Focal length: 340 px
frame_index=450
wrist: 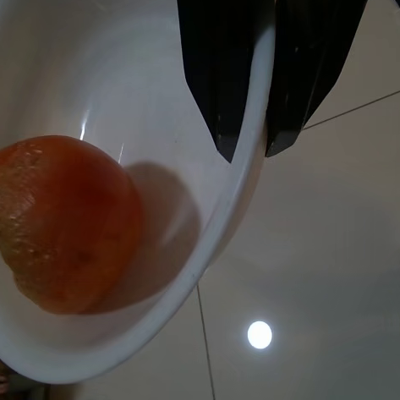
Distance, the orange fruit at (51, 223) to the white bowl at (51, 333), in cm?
Roughly 4.2 cm

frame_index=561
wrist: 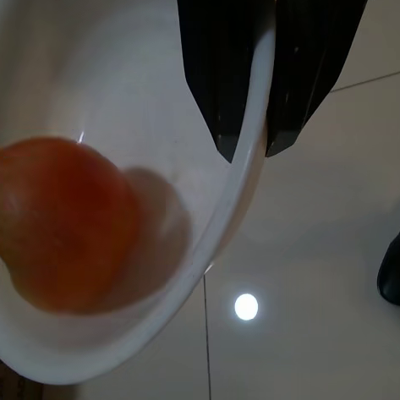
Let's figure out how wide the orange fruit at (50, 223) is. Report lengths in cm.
Roughly 5.0 cm

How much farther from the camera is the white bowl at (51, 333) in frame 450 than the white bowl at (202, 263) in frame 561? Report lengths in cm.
4.7 cm

